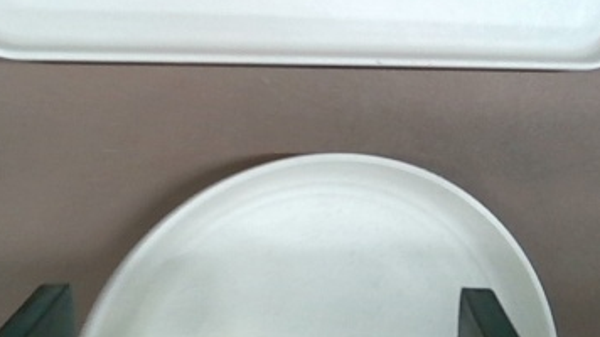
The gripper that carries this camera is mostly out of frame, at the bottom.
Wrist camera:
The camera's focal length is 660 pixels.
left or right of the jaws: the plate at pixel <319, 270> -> The plate at pixel <319, 270>? right.
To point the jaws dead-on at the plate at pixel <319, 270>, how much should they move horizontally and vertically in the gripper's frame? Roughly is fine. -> Shift 0.02 metres to the right and 0.03 metres down.
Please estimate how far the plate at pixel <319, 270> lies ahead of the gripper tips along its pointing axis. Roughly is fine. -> Still 0.11 metres.
